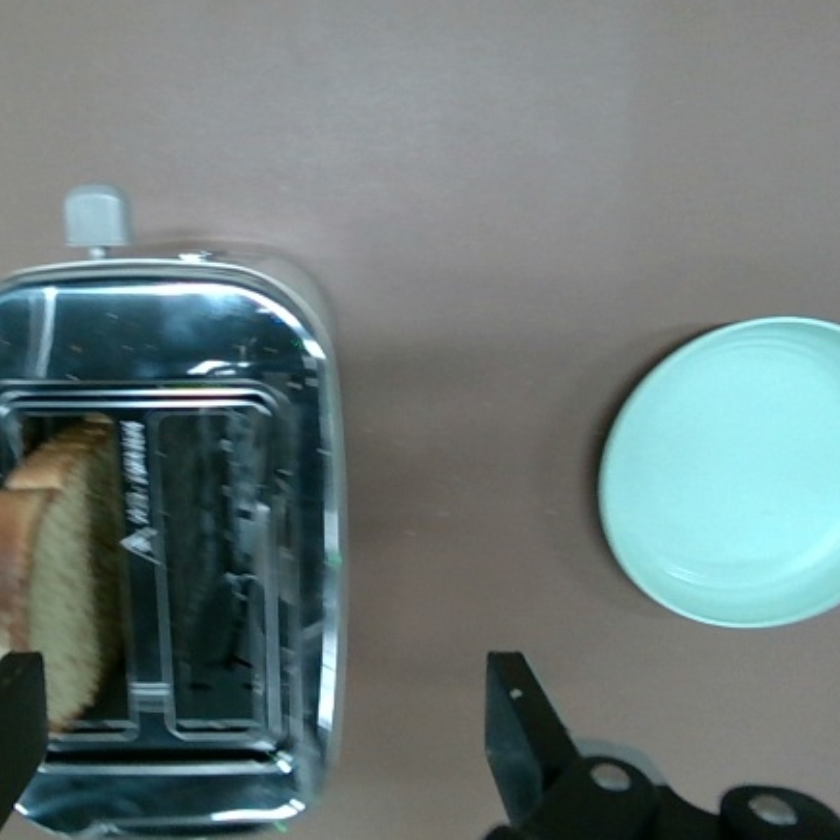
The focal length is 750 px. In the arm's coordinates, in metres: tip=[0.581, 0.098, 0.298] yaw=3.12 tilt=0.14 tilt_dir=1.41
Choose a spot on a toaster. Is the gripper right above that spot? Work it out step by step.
Toaster: at (199, 348)
Where the gripper would land: (294, 470)
Offset right in the image ~ -0.033 m
Offset up in the image ~ 0.049 m
Image right, in the arm's axes = (cos(yaw), sin(yaw)) = (cos(3.12), sin(3.12)) = (-1.000, 0.022)
Image up, in the arm's axes = (-sin(yaw), cos(yaw)) = (-0.022, -1.000)
Move = offset right * image right + offset up * image up = -0.033 * (-1.000, 0.022) + 0.049 * (-0.022, -1.000) = (0.032, -0.050) m
New position = tip + move = (0.581, 0.098) + (0.032, -0.050) = (0.613, 0.048) m
Distance to move = sqrt(0.032**2 + (-0.050)**2) = 0.059 m
Lined up (within 0.02 m)? 0.059 >= 0.02, so no
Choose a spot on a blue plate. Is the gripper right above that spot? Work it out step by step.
Blue plate: at (765, 458)
Where the gripper would land: (294, 470)
Offset right in the image ~ 0.287 m
Offset up in the image ~ -0.060 m
Image right, in the arm's axes = (cos(yaw), sin(yaw)) = (cos(3.12), sin(3.12)) = (-1.000, 0.022)
Image up, in the arm's axes = (-sin(yaw), cos(yaw)) = (-0.022, -1.000)
Move = offset right * image right + offset up * image up = 0.287 * (-1.000, 0.022) + (-0.060) * (-0.022, -1.000) = (-0.286, 0.066) m
New position = tip + move = (0.581, 0.098) + (-0.286, 0.066) = (0.295, 0.164) m
Distance to move = sqrt((-0.286)**2 + 0.066**2) = 0.294 m
Lined up (within 0.02 m)? 0.294 >= 0.02, so no
